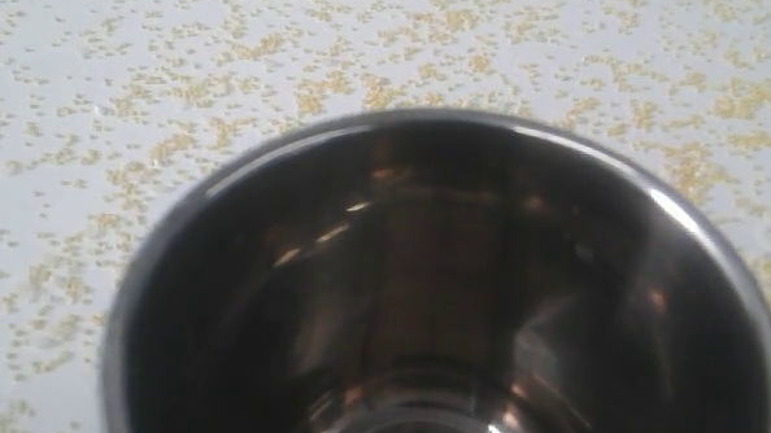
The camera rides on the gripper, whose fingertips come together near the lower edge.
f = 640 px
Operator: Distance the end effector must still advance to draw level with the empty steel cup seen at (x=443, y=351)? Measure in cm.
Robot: 1.6 centimeters
